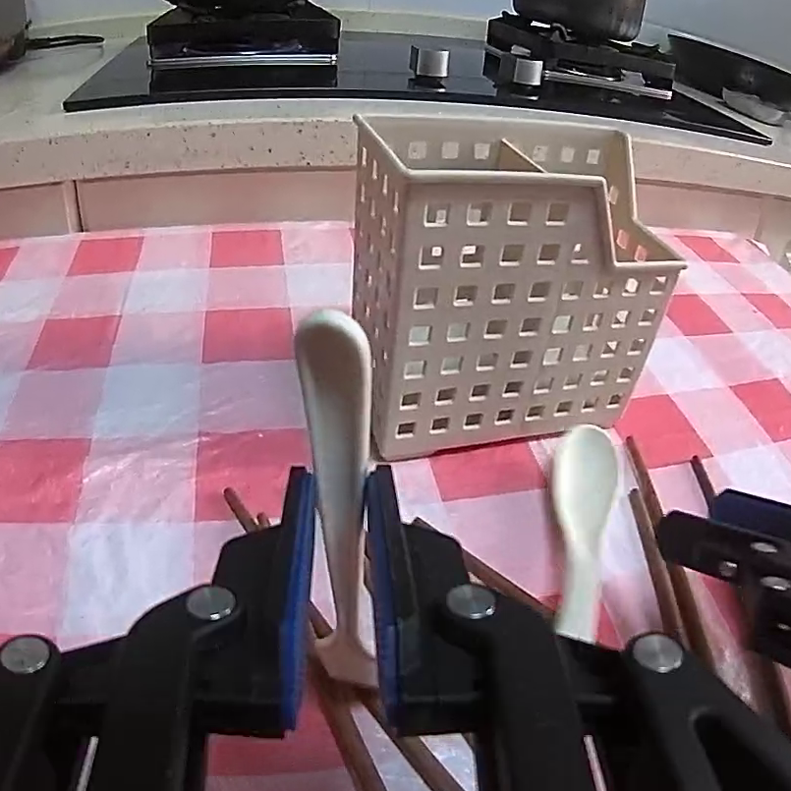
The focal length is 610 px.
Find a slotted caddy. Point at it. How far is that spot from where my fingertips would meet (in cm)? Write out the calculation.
Where the fingertips would meet: pixel (340, 496), depth ≈ 13.1 cm
Slotted caddy: pixel (500, 320), depth ≈ 25.1 cm
Forward = object depth − fingertip depth = 25.1 − 13.1 = 12.0 cm
Right of the fingertips ≈ 6.8 cm
Down from the fingertips ≈ -4.2 cm
Distance = √(forward² + right² + down²) = √(12.0² + 6.8² + (-4.2)²) = 14.4 cm
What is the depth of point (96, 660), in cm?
6.9
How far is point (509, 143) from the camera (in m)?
0.28
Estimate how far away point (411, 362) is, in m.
0.26
